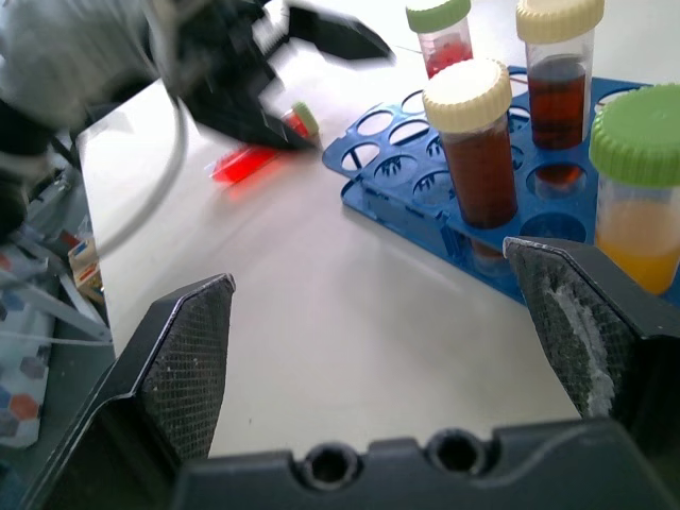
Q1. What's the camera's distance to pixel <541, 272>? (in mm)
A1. It's roughly 84 mm from the lens.

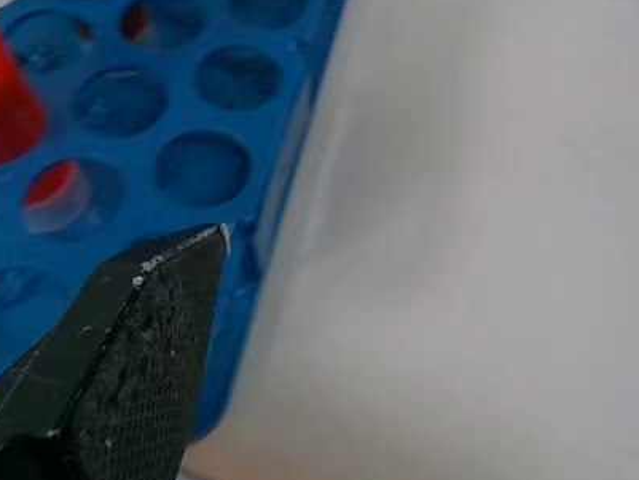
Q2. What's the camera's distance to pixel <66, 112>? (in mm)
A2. It's roughly 194 mm from the lens.

